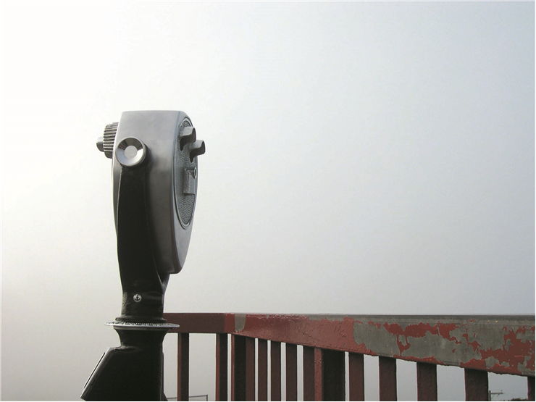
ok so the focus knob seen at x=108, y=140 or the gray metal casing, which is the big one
the gray metal casing
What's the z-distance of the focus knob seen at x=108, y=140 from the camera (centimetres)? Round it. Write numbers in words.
two hundred eighty-eight centimetres
